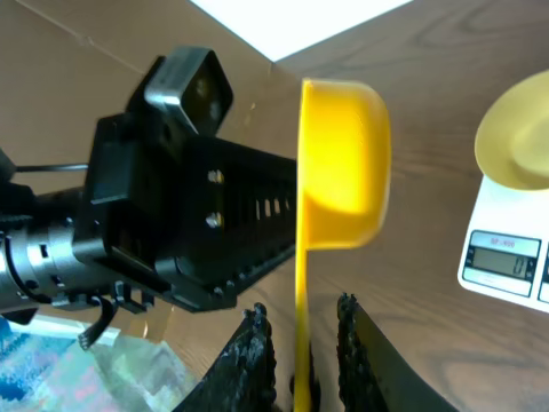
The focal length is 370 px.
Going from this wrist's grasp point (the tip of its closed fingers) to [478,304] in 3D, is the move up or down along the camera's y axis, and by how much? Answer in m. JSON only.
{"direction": "down", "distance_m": 0.069}

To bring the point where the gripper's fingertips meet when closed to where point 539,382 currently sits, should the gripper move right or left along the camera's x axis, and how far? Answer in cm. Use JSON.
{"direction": "right", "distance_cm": 22.7}

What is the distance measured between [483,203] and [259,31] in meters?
0.765

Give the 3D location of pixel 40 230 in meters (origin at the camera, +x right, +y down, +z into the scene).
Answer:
(-0.102, 0.011, 0.167)

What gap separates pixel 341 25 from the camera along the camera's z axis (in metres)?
0.805

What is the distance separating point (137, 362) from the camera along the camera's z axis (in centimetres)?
94.9

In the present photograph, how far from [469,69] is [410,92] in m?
0.094

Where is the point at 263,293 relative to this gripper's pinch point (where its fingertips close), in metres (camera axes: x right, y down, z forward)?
(-0.023, 0.125, 0.584)

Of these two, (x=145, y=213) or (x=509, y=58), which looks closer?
(x=145, y=213)

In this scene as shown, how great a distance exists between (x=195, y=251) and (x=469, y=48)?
0.532 metres

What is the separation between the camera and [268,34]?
0.950 meters

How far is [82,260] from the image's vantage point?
0.133 m

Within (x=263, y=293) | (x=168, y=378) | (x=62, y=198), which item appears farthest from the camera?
(x=168, y=378)

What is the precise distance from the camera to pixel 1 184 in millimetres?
170

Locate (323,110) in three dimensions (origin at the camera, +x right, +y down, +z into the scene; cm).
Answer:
(1.6, -3.1, 11.9)

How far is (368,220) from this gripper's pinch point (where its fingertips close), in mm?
50

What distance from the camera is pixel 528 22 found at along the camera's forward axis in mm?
449

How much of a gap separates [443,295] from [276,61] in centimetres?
83.6

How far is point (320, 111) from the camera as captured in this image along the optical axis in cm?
11.9

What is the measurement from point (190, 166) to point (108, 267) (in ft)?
0.176

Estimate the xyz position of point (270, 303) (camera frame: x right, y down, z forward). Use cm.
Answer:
(-0.6, 17.0, 64.9)

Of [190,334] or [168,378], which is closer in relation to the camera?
[190,334]

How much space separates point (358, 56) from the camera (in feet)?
2.382

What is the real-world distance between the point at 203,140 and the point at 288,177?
43 millimetres

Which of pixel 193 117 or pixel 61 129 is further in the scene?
pixel 61 129

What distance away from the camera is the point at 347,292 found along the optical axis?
52.3 centimetres

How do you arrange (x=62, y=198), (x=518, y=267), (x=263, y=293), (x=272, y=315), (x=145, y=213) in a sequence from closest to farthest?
(x=145, y=213), (x=62, y=198), (x=518, y=267), (x=272, y=315), (x=263, y=293)
